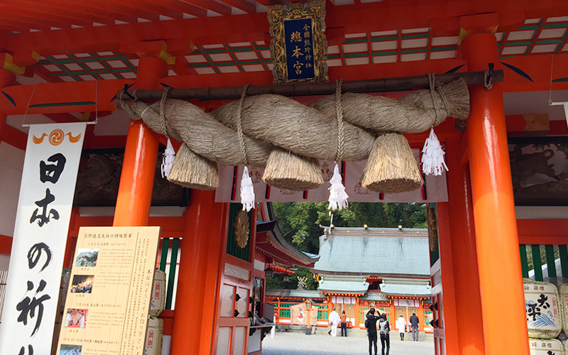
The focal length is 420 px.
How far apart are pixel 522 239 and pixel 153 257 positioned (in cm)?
431

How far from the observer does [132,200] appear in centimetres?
360

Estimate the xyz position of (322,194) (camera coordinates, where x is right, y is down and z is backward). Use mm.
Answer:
(492, 221, -5387)

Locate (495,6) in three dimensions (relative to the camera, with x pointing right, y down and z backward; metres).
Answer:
(1.75, -1.41, -3.50)

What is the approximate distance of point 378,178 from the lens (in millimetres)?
2914

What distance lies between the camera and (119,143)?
252 inches

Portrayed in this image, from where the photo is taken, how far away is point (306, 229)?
103 ft

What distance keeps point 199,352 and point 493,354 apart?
3.68 metres

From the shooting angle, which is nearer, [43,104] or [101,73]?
[43,104]

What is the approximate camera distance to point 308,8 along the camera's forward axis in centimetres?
349

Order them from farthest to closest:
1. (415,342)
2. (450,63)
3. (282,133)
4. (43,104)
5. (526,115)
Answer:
(415,342), (526,115), (43,104), (450,63), (282,133)

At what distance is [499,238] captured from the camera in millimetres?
2998

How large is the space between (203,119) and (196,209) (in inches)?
100

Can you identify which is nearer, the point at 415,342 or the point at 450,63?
the point at 450,63

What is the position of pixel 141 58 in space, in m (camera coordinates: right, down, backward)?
(-1.39, -1.16, -4.13)

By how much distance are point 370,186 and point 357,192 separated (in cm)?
236

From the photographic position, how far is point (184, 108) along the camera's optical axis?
3.41 metres

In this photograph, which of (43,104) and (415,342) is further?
(415,342)

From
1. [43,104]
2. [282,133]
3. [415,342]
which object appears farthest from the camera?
[415,342]

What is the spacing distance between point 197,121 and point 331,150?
1.08 meters

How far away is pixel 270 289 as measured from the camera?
20.0 m

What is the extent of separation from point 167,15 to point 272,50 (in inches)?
44.7

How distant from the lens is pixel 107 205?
6.12 m
